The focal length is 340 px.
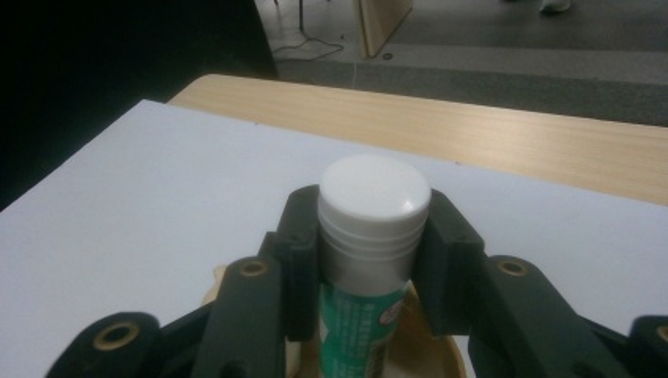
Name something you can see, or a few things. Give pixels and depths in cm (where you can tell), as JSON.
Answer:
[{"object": "tan cup", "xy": [429, 350]}, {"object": "glue stick", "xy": [371, 260], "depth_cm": 8.3}]

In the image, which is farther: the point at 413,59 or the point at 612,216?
the point at 413,59

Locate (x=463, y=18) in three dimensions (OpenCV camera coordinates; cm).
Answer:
(68.2, -89.5, 176.3)

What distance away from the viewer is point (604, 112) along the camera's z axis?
3.748 ft

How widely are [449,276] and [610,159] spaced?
0.843 ft

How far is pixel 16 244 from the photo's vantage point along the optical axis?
303mm

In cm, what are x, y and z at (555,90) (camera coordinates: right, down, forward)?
(82.8, -37.2, 126.1)

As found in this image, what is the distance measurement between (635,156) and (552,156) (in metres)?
0.05

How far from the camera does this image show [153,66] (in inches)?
38.21

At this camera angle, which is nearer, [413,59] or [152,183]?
[152,183]

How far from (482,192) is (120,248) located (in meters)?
0.28

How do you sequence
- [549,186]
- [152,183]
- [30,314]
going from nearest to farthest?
[549,186] < [30,314] < [152,183]

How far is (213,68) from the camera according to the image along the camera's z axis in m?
1.13

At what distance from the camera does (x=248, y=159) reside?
12.29 inches

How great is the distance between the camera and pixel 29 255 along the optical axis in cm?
29.0

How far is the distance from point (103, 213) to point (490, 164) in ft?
1.11

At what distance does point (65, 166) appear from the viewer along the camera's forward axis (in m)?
0.37

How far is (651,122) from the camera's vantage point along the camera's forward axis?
42.27 inches
